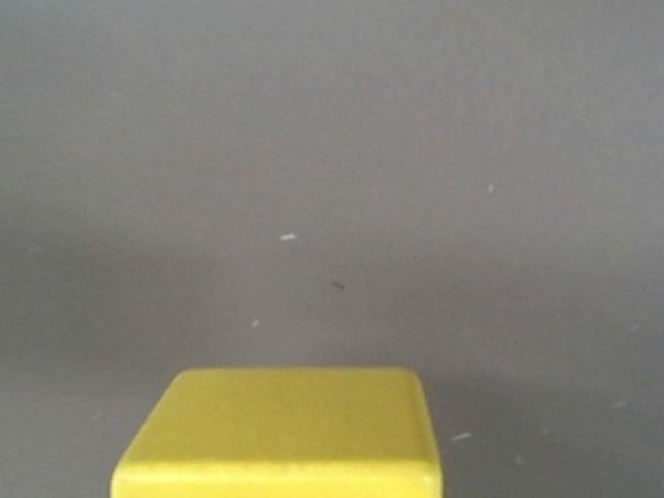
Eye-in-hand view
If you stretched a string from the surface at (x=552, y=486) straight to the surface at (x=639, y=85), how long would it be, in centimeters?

13.6 centimeters

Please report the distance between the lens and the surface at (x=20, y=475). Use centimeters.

29.8 centimeters

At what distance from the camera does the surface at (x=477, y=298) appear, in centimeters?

27.0 centimeters

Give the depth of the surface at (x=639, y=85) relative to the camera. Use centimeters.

25.2 centimeters

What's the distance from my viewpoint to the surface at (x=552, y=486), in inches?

11.1 inches

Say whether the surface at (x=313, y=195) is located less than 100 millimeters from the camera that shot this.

Nope

